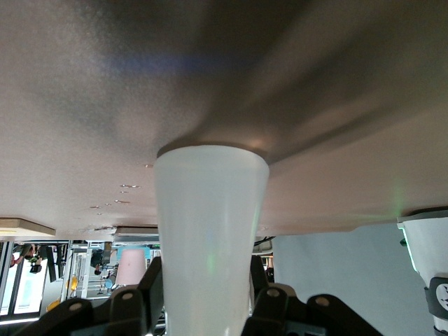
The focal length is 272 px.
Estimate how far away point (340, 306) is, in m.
0.10
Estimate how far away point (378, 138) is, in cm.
13.3
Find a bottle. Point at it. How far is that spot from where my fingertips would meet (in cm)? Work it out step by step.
Where the fingertips would meet: pixel (207, 267), depth ≈ 16.4 cm
Bottle: pixel (209, 237), depth ≈ 13.0 cm
Ahead = object depth - fingertip depth = 13.0 - 16.4 = -3.4 cm
Right of the fingertips ≈ 0.3 cm
Down from the fingertips ≈ -2.7 cm
Distance = √(ahead² + right² + down²) = √((-3.4)² + 0.3² + (-2.7)²) = 4.4 cm
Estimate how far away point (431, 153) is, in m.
0.15
